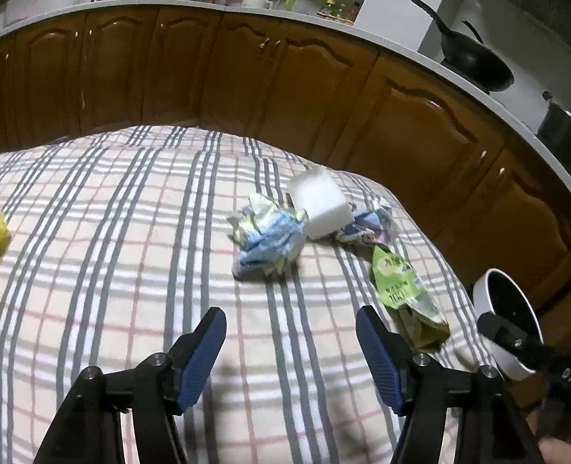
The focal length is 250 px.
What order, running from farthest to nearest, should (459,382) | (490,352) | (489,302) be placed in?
(489,302) → (490,352) → (459,382)

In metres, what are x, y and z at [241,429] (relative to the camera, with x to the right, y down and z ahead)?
(-0.028, 0.119, 0.116)

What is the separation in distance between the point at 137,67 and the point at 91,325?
125.1 cm

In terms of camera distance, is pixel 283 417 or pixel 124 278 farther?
pixel 124 278

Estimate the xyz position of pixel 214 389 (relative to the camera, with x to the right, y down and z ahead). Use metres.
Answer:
(-0.045, 0.097, 0.130)

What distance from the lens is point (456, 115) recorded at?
0.513 metres

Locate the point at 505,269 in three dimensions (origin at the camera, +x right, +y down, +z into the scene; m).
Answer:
(0.661, 0.102, 0.533)

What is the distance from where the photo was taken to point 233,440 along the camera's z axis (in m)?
0.110

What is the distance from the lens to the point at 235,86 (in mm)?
1036

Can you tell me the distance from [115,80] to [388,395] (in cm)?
135.3

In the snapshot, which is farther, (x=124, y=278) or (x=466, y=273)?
(x=466, y=273)

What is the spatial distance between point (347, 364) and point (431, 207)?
656mm

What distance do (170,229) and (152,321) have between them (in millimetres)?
86

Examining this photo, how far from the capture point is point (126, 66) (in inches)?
31.46

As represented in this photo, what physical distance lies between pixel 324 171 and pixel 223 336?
20.3cm

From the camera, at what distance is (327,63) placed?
71.4 cm

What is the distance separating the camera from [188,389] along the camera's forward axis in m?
0.065

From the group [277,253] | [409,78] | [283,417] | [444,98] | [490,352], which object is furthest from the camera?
[409,78]

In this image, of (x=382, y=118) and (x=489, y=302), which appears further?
(x=382, y=118)

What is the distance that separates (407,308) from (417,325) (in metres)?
0.021

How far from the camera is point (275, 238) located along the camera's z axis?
17.4 cm

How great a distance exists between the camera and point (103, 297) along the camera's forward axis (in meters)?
0.142

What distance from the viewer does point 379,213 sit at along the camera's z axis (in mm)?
243
